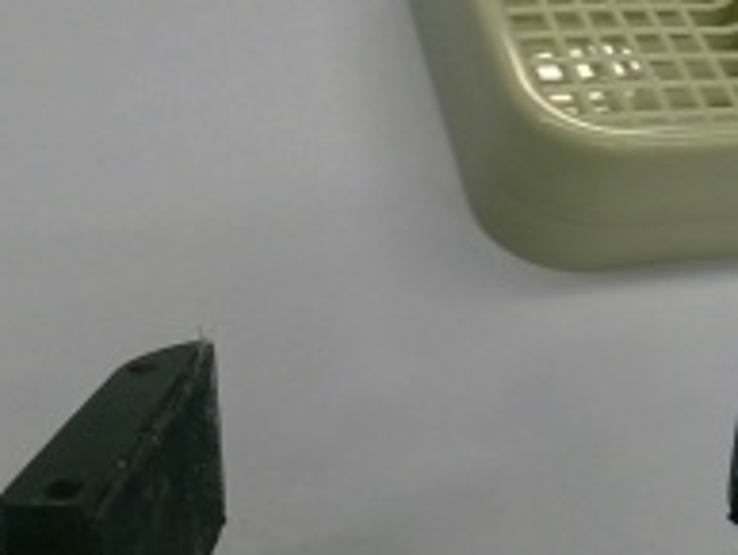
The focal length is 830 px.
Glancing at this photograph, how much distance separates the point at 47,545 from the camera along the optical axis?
2.60 inches

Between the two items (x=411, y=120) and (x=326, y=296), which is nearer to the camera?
(x=326, y=296)

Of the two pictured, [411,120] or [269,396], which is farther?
[411,120]

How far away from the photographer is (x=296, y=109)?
200 mm

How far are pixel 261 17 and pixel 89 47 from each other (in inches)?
1.71

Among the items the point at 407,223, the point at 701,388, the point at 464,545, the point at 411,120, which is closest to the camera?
the point at 464,545

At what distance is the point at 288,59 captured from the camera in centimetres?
21.1

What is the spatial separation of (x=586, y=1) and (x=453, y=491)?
13.4 centimetres

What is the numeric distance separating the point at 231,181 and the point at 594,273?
80mm

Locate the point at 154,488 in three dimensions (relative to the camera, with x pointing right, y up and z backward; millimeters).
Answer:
(-20, -20, -78)

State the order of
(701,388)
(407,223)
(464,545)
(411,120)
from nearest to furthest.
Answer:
(464,545), (701,388), (407,223), (411,120)

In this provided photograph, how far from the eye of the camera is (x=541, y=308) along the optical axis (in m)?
0.167

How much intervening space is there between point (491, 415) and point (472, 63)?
7.5 centimetres

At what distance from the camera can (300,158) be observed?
0.190 metres

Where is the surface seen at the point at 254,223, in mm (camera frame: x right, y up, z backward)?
(-24, 11, -177)

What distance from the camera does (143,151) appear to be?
0.188 meters

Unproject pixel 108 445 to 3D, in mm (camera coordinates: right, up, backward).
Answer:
(-24, -15, -75)

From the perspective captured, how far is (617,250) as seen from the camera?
0.563 feet

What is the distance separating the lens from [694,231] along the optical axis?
17.1 cm

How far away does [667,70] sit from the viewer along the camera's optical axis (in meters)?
0.193

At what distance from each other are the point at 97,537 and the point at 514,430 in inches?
3.82

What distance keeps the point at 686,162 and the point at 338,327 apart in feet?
0.240
